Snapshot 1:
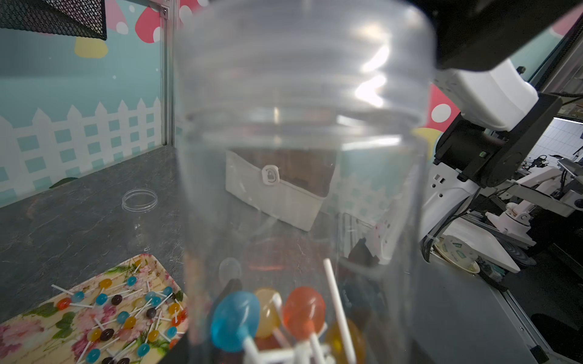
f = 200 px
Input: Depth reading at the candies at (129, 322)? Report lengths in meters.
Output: 0.267 m
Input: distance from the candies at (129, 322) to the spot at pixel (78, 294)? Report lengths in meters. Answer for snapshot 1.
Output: 0.083 m
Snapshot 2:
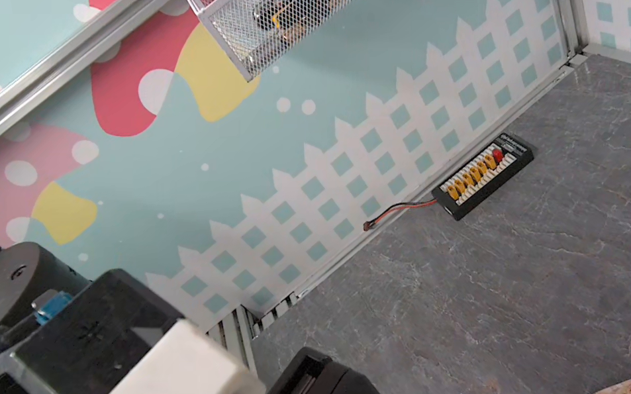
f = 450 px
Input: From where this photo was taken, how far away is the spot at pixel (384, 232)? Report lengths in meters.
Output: 0.701 m
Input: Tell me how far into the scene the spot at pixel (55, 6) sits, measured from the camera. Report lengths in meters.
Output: 0.561 m
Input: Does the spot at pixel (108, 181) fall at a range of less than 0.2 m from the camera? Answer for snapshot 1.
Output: no
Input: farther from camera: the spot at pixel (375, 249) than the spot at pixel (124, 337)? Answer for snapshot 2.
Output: yes
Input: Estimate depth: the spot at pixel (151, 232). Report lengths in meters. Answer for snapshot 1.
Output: 0.365 m
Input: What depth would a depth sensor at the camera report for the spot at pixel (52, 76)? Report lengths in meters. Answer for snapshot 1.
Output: 0.372 m
